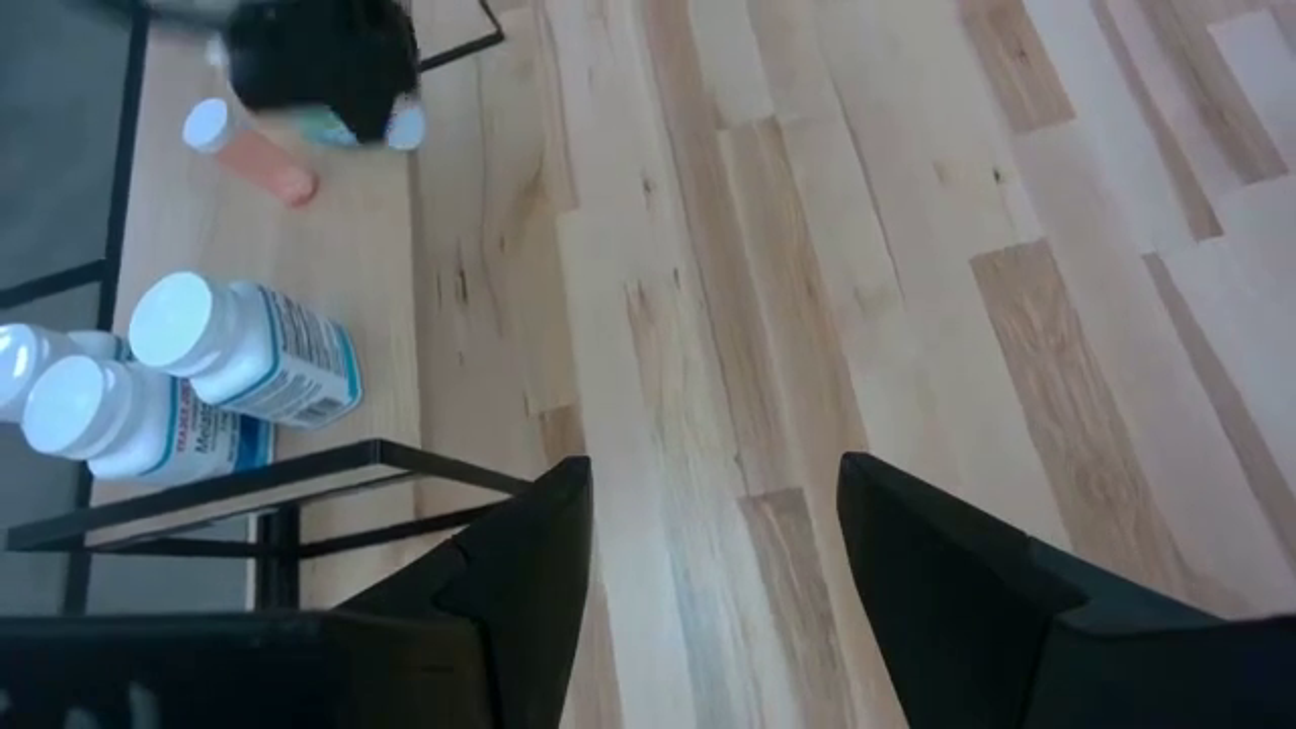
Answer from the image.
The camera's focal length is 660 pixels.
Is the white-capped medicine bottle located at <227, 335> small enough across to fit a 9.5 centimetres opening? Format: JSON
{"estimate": true}
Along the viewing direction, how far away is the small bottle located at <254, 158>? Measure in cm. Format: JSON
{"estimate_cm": 33.2}
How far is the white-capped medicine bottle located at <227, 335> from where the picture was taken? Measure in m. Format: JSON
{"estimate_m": 0.253}
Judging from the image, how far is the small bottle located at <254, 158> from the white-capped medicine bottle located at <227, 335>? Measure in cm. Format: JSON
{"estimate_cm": 12.9}
